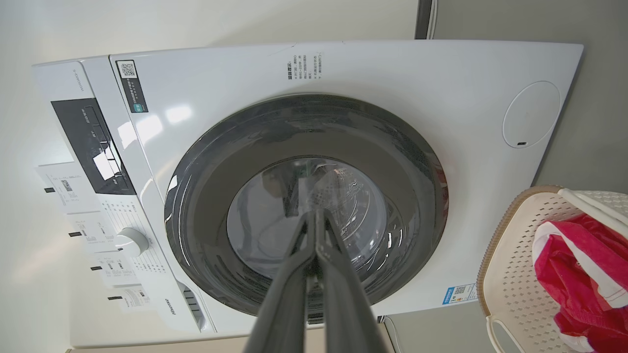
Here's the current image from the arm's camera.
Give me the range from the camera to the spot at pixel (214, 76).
Roughly 31.8 cm from the viewpoint.
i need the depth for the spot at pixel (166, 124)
34.6 cm, roughly.
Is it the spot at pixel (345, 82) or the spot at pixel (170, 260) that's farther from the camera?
My answer is the spot at pixel (170, 260).
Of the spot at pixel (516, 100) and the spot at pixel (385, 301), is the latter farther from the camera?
Yes.
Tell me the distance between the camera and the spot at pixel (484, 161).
40.5 cm, roughly.
